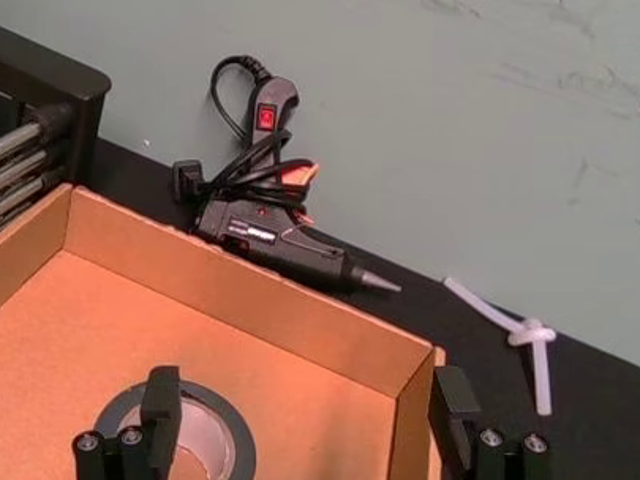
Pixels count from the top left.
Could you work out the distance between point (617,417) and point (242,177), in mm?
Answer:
roughly 254mm
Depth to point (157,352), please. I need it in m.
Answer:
Somewhere near 0.290m.
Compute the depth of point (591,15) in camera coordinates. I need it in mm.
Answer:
Around 316mm.
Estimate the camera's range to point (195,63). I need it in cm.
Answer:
37.6cm, roughly.
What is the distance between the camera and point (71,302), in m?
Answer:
It's roughly 0.295m from the lens.
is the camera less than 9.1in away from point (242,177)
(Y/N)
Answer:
N
